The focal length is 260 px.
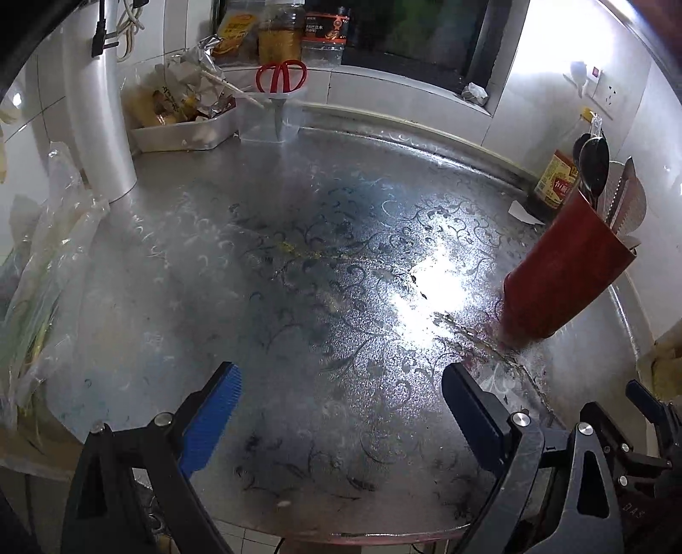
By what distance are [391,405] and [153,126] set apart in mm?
522

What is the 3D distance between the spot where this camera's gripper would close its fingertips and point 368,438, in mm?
68

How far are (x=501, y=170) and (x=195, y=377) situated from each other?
1.868 feet

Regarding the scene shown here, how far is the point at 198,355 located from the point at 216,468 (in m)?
0.082

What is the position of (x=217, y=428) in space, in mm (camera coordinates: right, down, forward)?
(-46, 51, 81)

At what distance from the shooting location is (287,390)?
0.164 m

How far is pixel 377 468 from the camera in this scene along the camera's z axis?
14.2 cm

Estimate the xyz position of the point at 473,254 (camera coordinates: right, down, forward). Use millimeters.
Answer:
(152, -43, 270)

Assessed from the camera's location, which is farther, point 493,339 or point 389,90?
point 389,90

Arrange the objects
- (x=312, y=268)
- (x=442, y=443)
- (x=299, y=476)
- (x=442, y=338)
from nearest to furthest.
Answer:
1. (x=299, y=476)
2. (x=442, y=443)
3. (x=442, y=338)
4. (x=312, y=268)

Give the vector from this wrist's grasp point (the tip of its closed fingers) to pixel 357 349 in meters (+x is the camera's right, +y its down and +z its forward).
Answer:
(0.013, 0.007, 0.057)

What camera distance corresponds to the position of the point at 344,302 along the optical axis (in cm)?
21.0

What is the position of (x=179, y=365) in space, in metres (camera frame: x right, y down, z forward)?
(-0.117, 0.053, 0.159)

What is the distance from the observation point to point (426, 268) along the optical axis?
0.801 ft

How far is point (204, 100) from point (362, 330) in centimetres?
43.8

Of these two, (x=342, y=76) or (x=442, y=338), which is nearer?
(x=442, y=338)

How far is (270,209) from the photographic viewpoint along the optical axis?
261mm

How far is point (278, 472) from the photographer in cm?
13.1

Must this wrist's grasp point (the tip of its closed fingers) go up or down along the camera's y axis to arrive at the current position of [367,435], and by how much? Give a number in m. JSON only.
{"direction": "down", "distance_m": 0.060}

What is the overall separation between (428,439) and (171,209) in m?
0.337

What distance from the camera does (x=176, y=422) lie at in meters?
0.064

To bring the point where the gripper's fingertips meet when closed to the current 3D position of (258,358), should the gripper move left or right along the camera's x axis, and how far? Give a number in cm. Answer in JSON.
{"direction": "left", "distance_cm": 5.7}

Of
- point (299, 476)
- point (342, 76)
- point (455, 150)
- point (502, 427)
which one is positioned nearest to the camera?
point (502, 427)

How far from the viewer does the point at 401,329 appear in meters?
0.202

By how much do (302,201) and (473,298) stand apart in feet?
0.675

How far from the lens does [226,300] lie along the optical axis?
0.195m

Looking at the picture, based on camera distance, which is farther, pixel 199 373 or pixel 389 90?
pixel 389 90
